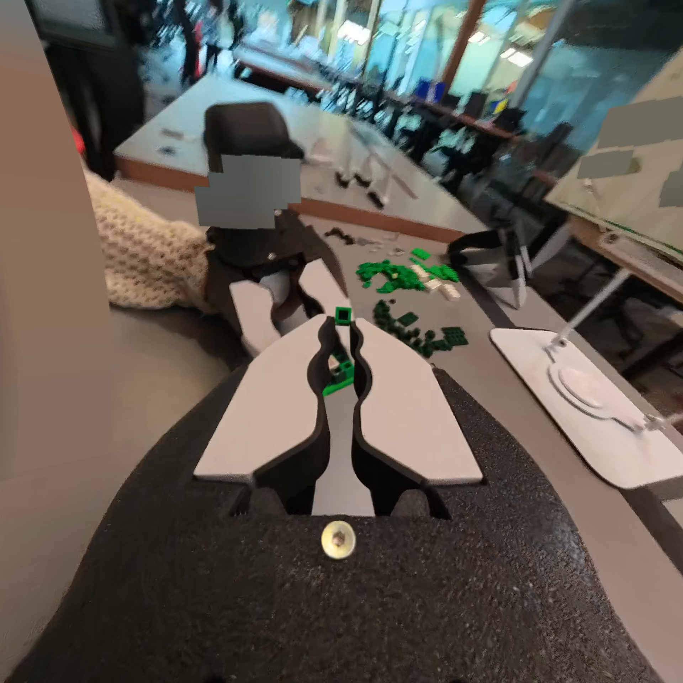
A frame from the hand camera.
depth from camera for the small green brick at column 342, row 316 Close to 0.146 m.
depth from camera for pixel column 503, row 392 Close to 0.342 m.
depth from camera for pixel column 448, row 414 Close to 0.078 m.
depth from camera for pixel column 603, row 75 Close to 3.496 m.
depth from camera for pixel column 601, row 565 Close to 0.230 m.
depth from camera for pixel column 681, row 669 Close to 0.195 m.
